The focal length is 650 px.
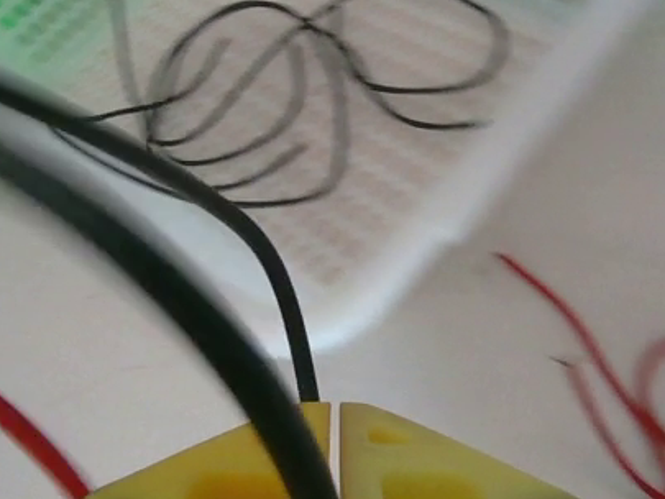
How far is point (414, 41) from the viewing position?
34.2cm

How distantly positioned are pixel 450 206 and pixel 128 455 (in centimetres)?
18.9

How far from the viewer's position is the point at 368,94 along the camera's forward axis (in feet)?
1.094

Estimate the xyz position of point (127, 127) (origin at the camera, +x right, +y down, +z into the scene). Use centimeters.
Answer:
(-11.8, -7.0, 36.6)

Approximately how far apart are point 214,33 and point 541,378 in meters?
0.272

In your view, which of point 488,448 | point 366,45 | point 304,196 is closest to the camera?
point 488,448

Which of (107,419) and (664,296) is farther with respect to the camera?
(107,419)

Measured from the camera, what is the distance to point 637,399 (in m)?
0.244

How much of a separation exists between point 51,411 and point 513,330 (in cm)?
21.3

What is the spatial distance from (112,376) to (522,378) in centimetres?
18.4

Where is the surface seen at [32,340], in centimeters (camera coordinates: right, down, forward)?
(-15.1, 4.6, 32.5)

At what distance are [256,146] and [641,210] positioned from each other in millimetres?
186

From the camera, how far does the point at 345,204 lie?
30.7 centimetres

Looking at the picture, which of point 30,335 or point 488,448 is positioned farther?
point 30,335

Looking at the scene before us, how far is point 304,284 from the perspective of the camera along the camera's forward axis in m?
0.294

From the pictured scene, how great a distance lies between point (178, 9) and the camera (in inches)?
16.01

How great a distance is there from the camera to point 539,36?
1.056 ft

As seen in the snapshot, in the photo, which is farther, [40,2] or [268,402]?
[40,2]

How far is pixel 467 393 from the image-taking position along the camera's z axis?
26.1 centimetres

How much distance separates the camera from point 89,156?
0.366 m

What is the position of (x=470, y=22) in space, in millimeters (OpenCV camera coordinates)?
(74, -122, 338)

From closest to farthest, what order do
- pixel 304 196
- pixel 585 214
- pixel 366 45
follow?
pixel 585 214, pixel 304 196, pixel 366 45
